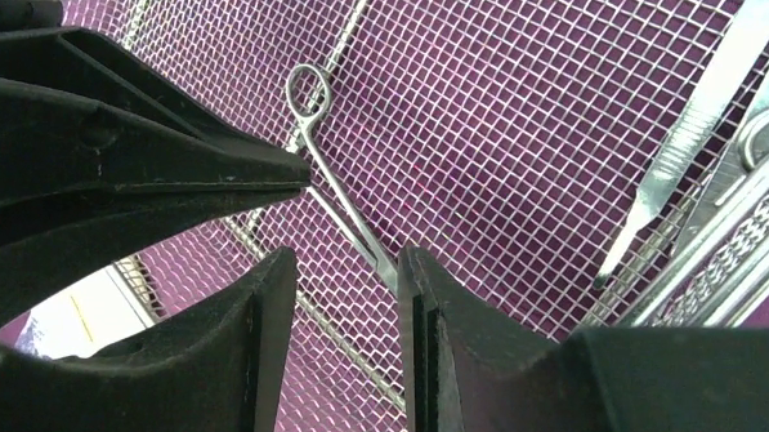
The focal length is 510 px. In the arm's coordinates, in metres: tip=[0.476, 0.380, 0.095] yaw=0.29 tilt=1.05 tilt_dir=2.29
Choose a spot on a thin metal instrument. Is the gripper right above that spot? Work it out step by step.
Thin metal instrument: at (756, 19)
Where the gripper would land: (443, 244)
Offset right in the image ≈ 0.103 m
Offset up in the image ≈ 0.067 m
Image right, in the arm's axes = (cos(yaw), sin(yaw)) = (cos(0.29), sin(0.29)) = (0.958, 0.286)
Image up, in the arm's axes = (-sin(yaw), cos(yaw)) = (-0.286, 0.958)
Move = offset right × image right + offset up × image up = 0.103 × (0.958, 0.286) + 0.067 × (-0.286, 0.958) = (0.080, 0.094) m
Target = tip + move = (0.476, 0.380) + (0.080, 0.094) = (0.556, 0.474) m
Distance to move = √(0.080² + 0.094²) = 0.123 m
Lined up (within 0.02 m)? 0.123 ≥ 0.02, so no
